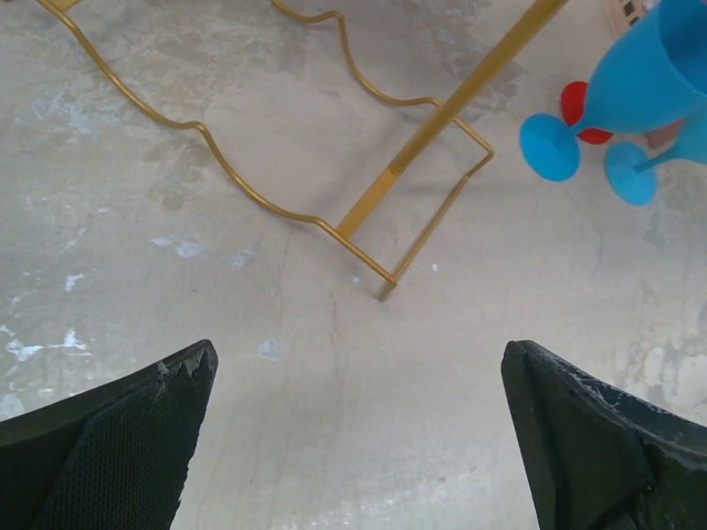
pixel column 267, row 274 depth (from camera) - 14.1 in
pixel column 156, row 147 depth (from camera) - 14.0 in
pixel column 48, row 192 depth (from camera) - 13.0 in
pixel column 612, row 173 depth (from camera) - 19.1 in
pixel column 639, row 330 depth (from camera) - 17.7 in
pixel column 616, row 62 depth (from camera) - 13.4 in
